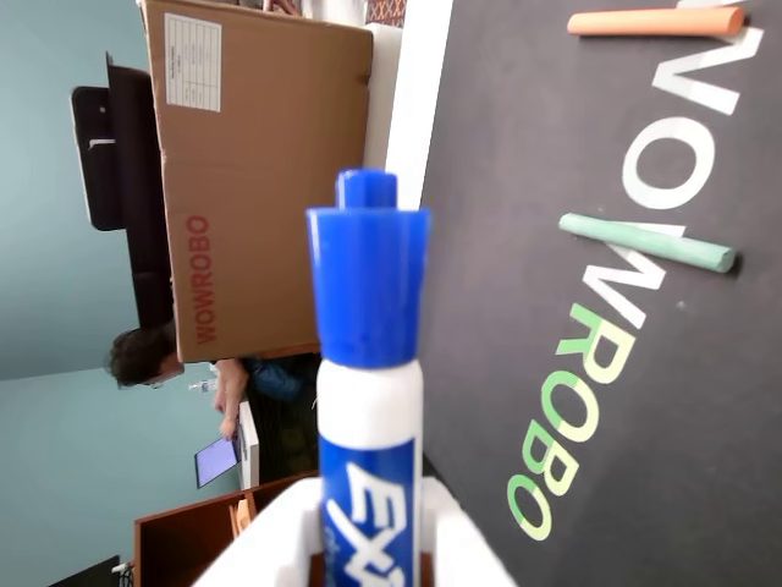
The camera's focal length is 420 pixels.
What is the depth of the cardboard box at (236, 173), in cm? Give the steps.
Actual span ≈ 21.3 cm
Edge pixels: (164, 181), (360, 161)
Span in pixels = sqrt((360 - 164)^2 + (181 - 161)^2) = 197 px
Distance = focal length * actual span / span in pixels = 420 * 21.3 / 197 = 45.4 cm
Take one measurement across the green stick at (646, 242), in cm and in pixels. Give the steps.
Actual span ≈ 8.0 cm
Edge pixels: (560, 223), (733, 262)
Span in pixels = sqrt((733 - 560)^2 + (262 - 223)^2) = 177 px
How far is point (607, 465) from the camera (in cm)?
22.1
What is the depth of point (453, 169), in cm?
32.0
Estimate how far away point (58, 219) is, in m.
2.246
